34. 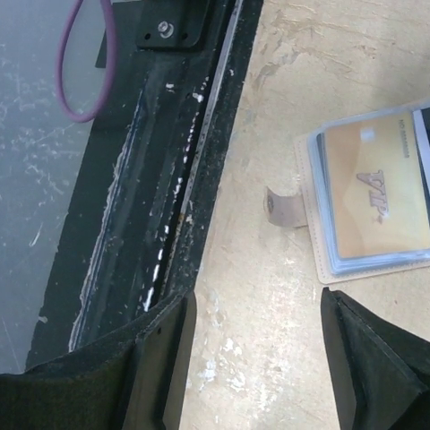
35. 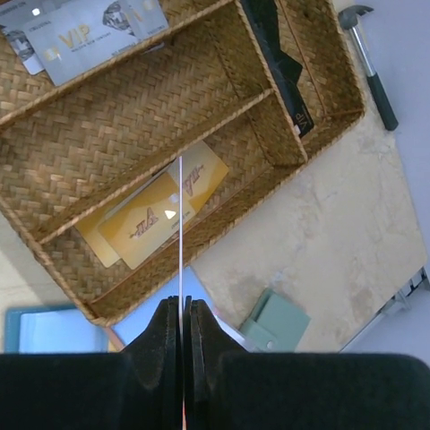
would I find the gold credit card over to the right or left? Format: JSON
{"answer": "left"}
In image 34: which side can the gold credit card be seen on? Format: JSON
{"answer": "right"}
